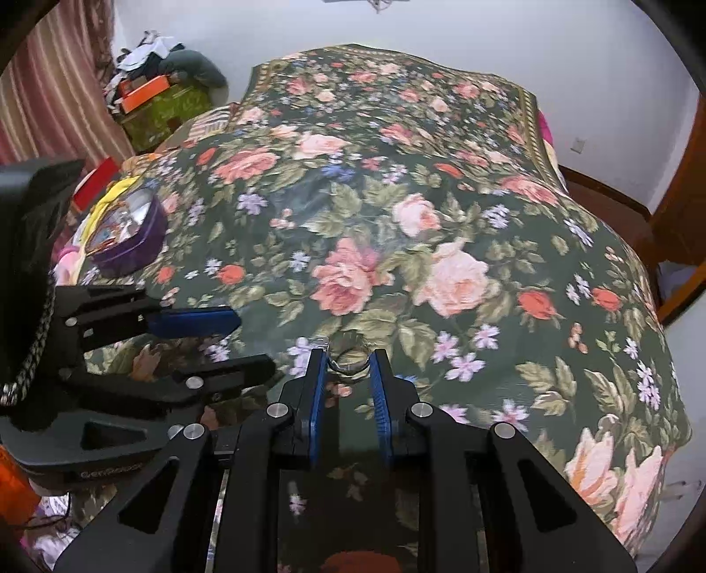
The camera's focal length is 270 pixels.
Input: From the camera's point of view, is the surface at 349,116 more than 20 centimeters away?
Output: yep
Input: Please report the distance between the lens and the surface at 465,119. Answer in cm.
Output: about 46.0 centimeters
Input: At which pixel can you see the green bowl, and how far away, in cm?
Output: not in this picture
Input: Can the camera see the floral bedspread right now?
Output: yep
